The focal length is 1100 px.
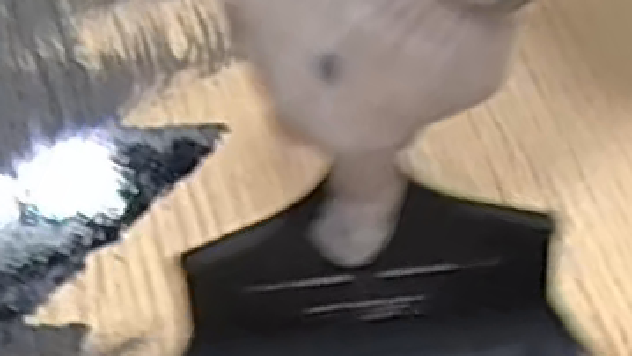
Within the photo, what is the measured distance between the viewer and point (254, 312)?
1.537 feet

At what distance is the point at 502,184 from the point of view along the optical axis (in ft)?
1.791

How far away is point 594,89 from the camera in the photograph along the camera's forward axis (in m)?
0.574

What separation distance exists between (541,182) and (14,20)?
292 millimetres

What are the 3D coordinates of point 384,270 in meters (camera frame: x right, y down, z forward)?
(0.029, 0.039, 0.469)

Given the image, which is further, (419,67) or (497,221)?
(497,221)

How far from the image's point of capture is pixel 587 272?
520 mm

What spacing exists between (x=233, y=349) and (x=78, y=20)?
0.739 ft

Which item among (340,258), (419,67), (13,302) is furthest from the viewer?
(13,302)

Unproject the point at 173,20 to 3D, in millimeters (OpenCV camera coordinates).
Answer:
(-77, -85, 593)

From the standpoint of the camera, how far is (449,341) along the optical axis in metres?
0.487

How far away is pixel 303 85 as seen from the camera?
37.9 cm

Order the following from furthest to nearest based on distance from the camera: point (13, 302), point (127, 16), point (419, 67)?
point (127, 16) → point (13, 302) → point (419, 67)

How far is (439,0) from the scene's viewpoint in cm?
35.1

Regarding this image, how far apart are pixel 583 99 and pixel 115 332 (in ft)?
0.867

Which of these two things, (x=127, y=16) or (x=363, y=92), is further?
(x=127, y=16)

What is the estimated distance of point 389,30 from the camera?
1.175 feet

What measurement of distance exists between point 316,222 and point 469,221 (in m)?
0.067

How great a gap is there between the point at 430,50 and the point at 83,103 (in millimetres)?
257

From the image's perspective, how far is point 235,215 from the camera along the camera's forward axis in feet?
1.728

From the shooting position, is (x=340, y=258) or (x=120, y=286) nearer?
(x=340, y=258)

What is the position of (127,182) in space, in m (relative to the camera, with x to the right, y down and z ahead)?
(-0.093, 0.002, 0.535)

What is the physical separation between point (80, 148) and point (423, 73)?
0.782 ft
